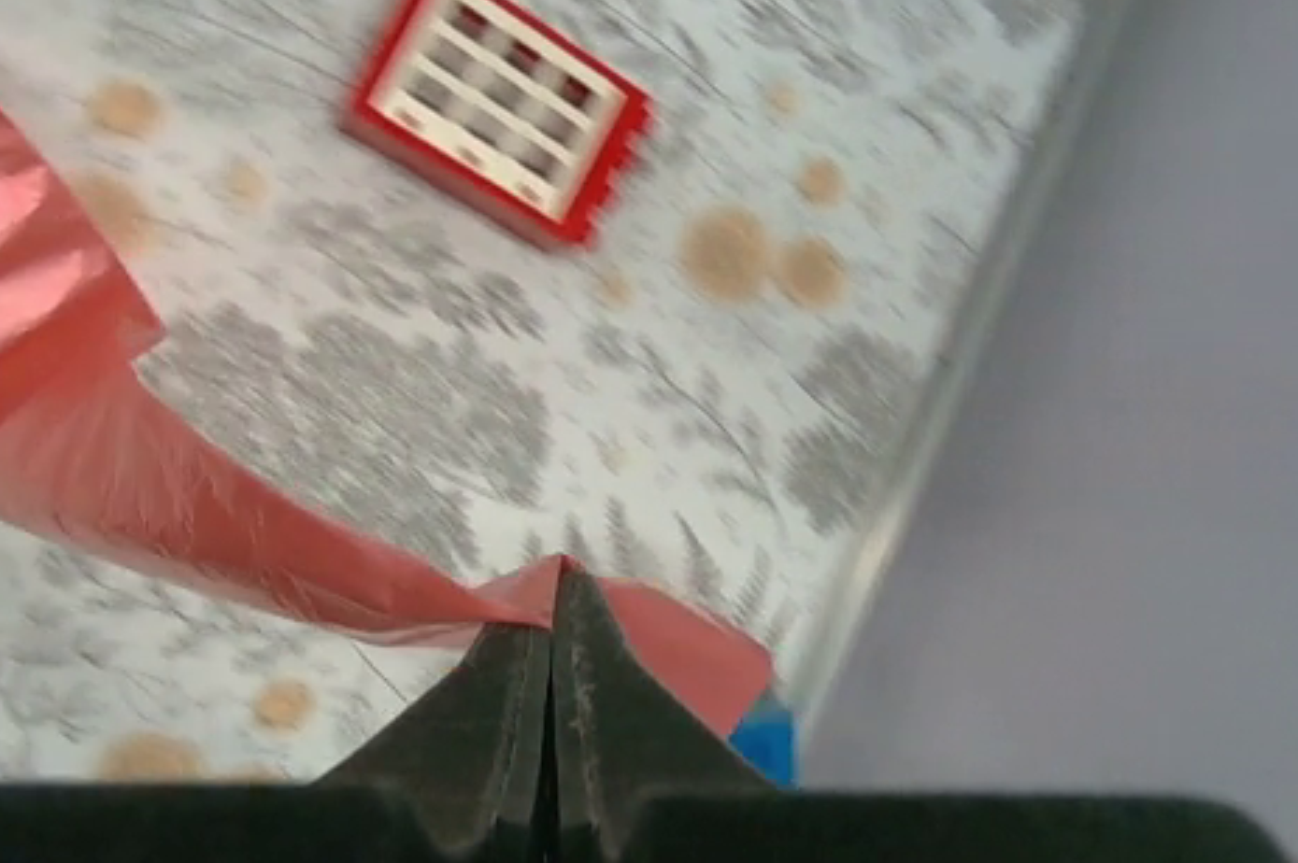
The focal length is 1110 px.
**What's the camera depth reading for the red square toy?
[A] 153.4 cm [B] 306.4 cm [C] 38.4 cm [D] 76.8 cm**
C

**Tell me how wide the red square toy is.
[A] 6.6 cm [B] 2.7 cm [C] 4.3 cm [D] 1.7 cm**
A

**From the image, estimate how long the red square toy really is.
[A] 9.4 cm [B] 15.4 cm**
A

